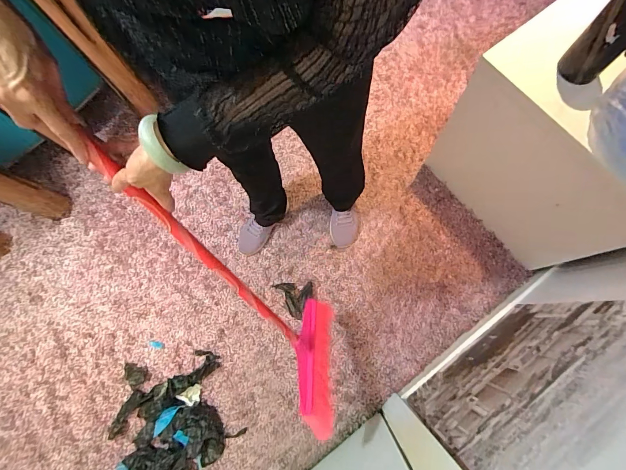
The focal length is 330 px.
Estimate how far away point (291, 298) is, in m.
1.077
